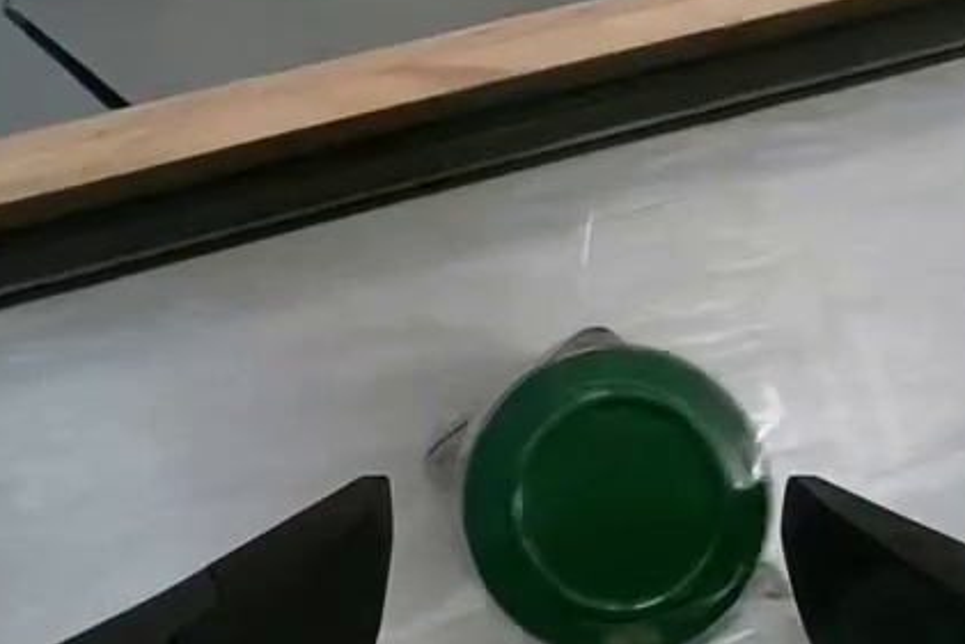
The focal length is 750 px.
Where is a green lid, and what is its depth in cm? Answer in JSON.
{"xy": [610, 484], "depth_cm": 10.2}
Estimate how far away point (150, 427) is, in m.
0.20
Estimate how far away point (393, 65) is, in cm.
20.2
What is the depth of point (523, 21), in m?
0.21
